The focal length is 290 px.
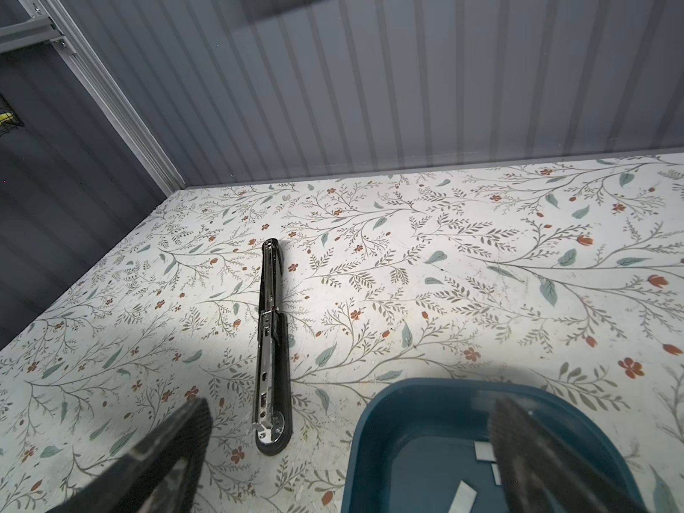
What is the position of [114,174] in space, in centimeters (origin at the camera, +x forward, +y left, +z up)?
(72.8, 56.3, 19.1)

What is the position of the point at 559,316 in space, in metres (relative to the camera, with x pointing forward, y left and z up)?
(0.290, -0.224, -0.058)

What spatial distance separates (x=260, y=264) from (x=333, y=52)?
36.2cm

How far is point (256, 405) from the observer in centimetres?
29.5

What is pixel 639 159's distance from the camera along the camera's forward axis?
1.305 ft

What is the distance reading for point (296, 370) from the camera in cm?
33.9

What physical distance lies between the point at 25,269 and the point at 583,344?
3.019ft

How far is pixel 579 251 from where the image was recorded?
1.089 ft

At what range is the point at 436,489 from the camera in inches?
8.93

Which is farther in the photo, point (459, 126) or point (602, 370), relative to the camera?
point (459, 126)

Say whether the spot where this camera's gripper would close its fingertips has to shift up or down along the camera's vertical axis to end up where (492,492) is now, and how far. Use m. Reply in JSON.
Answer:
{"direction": "down", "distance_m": 0.117}

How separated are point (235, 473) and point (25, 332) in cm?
55.2

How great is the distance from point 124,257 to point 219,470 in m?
0.526

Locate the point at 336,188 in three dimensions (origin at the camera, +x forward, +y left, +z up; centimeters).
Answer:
(58.1, 1.1, 13.0)

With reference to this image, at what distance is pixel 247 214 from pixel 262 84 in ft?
0.805

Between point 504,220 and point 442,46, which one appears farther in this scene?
point 442,46

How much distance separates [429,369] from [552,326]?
13.1 cm

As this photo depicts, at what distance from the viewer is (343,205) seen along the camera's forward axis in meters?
0.534

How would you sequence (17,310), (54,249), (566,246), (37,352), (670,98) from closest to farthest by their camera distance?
(566,246)
(670,98)
(37,352)
(17,310)
(54,249)

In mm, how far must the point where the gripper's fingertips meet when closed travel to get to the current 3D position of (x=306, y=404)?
237

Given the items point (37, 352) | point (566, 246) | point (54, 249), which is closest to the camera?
point (566, 246)

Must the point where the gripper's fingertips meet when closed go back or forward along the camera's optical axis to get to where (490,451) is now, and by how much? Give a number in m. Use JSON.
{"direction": "forward", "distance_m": 0.134}

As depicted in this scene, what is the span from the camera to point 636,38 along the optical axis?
1.169 ft

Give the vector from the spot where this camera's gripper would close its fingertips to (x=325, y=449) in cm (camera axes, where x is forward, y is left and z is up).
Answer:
(17.9, 1.7, -12.1)

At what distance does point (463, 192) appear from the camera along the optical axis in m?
0.464

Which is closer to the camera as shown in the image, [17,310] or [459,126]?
[459,126]

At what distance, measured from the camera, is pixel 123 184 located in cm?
74.6
